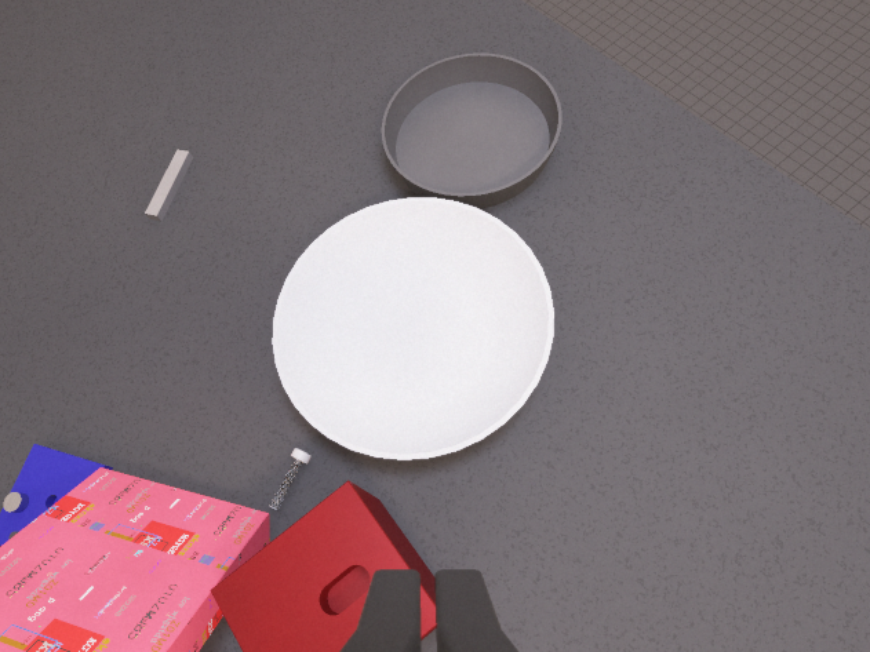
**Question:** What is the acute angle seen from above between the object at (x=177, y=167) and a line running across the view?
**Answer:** ~74 deg

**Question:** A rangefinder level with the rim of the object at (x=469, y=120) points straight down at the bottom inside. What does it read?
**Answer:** ~0.8 in

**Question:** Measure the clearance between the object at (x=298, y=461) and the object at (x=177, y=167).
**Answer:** ~8.4 in

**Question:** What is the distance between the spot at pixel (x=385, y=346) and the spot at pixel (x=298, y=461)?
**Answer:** ~3.5 in

